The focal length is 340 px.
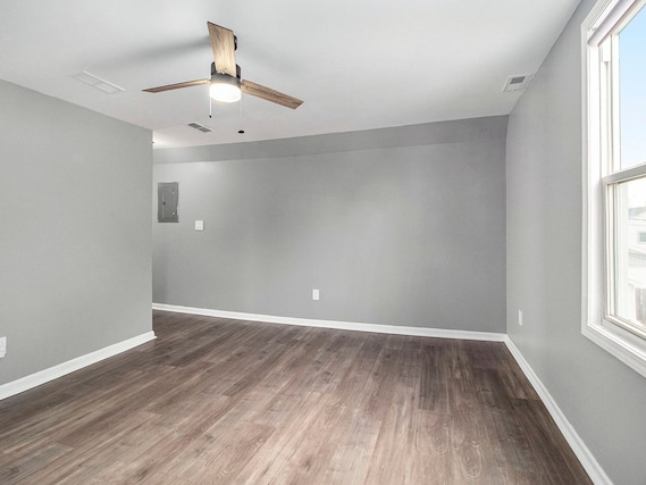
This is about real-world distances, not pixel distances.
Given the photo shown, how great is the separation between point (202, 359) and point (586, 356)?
291 centimetres

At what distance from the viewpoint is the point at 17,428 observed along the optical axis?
2.07m

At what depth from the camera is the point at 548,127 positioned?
2.24 m

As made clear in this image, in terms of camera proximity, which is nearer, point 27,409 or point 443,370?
point 27,409

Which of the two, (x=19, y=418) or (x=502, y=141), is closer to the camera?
(x=19, y=418)

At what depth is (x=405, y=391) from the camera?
2.60 meters

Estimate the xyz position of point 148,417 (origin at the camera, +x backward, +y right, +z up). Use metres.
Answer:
(-2.20, -1.14, -1.14)

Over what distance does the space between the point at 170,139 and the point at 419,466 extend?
428 centimetres

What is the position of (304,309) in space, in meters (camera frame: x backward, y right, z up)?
(-4.38, -0.23, -0.86)

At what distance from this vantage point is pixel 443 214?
12.7 ft

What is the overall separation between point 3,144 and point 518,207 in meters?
4.19

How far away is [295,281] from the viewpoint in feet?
14.5

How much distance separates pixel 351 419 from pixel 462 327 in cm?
215

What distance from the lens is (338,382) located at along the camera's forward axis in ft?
9.06

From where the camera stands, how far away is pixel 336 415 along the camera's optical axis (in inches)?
88.7

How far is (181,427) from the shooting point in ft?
6.85

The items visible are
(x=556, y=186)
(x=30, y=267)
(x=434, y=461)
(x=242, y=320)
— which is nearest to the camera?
(x=434, y=461)

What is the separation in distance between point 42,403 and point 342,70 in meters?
3.18

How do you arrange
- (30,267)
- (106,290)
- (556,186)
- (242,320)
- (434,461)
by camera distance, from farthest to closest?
(242,320), (106,290), (30,267), (556,186), (434,461)

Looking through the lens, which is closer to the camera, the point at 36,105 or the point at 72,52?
the point at 72,52

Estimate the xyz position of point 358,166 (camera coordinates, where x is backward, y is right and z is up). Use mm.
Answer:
(-4138, 423, 918)

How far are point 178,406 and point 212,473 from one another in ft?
2.61

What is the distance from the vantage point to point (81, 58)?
7.27ft
